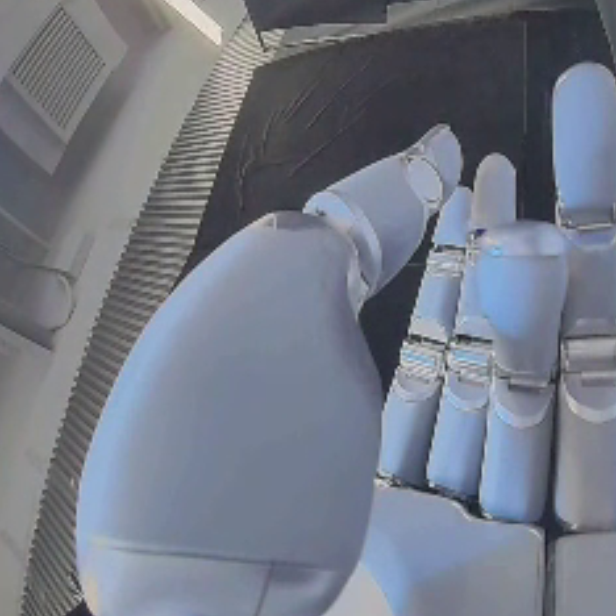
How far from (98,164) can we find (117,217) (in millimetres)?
428

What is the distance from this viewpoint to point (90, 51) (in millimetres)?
1480

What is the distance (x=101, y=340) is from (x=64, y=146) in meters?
0.92

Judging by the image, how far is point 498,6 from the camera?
0.88 m

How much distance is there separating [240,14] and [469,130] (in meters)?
1.46

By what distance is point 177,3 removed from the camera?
1.39 m

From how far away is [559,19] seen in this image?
2.470 ft

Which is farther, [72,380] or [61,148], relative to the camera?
[61,148]

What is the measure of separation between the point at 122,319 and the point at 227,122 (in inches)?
27.28

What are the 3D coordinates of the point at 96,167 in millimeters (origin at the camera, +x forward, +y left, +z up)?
(1624, 1104, 553)

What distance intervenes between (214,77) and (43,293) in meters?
1.11

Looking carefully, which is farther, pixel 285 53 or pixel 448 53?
pixel 285 53

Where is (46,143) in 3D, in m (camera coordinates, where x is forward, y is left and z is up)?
(1.411, 1.279, 0.597)

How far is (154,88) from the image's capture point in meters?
1.72

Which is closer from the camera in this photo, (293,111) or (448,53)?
(448,53)

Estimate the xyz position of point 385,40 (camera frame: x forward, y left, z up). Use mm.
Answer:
(1040, -244, 716)

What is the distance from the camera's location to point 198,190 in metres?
1.21

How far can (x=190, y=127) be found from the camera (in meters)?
1.39

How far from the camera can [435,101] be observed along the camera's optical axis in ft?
2.83

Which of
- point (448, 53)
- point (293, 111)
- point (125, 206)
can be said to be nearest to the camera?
point (448, 53)

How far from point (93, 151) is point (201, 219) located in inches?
40.70

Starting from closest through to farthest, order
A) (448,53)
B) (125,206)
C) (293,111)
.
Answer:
(448,53) < (293,111) < (125,206)

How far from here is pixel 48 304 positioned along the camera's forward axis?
138.3cm
